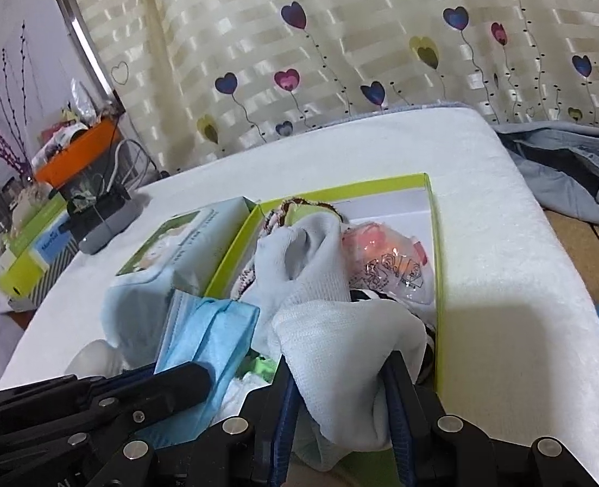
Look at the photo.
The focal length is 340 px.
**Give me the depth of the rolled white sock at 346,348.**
It's roughly 99 millimetres from the lens.

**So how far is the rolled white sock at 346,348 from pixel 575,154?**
517 millimetres or so.

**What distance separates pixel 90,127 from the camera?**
Approximately 761 millimetres.

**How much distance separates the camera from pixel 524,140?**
About 462 millimetres from the camera.

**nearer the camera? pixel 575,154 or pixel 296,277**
Should be pixel 296,277.

